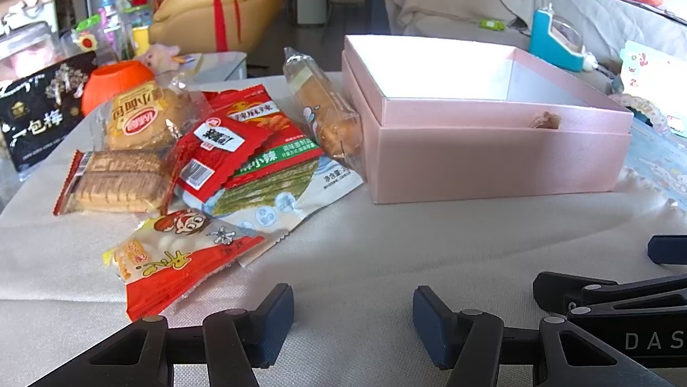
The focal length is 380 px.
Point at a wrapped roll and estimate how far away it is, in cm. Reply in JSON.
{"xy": [325, 115], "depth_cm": 25.4}
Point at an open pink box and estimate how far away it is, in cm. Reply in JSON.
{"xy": [496, 156], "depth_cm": 21.5}
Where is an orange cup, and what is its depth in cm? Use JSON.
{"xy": [114, 85], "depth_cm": 51.7}
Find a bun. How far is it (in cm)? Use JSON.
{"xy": [150, 118], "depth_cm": 24.9}
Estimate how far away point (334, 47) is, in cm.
285.7
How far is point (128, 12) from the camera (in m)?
2.726
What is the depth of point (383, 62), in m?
0.373
